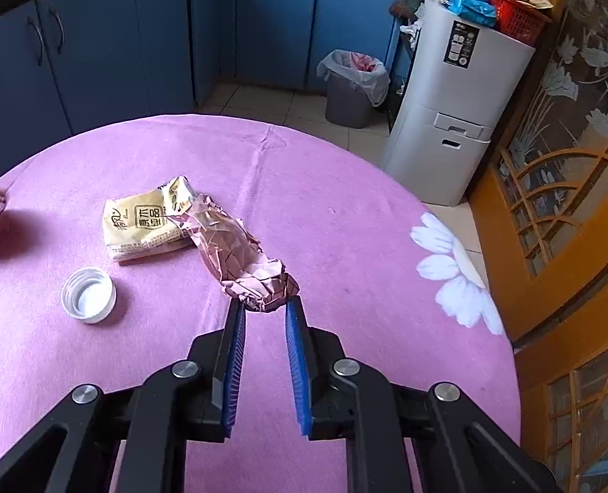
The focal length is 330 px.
The surface at (339, 132) is more remote from the camera than the surface at (218, 357) by 130.4 centimetres.
In this photo, of the surface at (355, 378) and the surface at (299, 39), the one closer to the camera is the surface at (355, 378).
Behind the surface at (185, 36), at a greater camera distance, sits the surface at (348, 16), by 18.0 centimetres.
